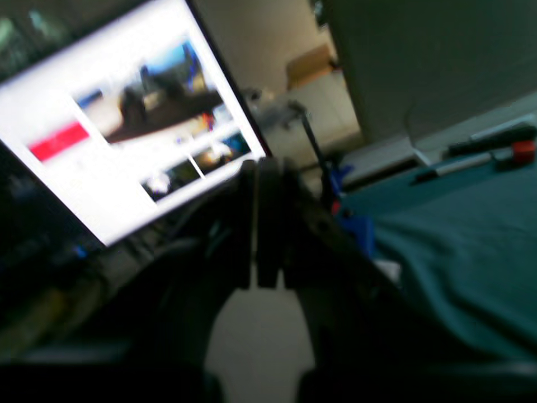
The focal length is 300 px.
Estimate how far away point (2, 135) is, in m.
0.52
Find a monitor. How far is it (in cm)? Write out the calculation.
Position in the image: (120, 119)
Edge pixels: (35, 175), (223, 69)
Size in the image = √((223 - 35)² + (175 - 69)²) = 216 px
True size ≈ 40.3 cm
Depth = focal length · true size / size in the image = 300 · 40.3 / 216 = 56.0 cm
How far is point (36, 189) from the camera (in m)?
0.58
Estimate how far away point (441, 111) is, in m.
0.71
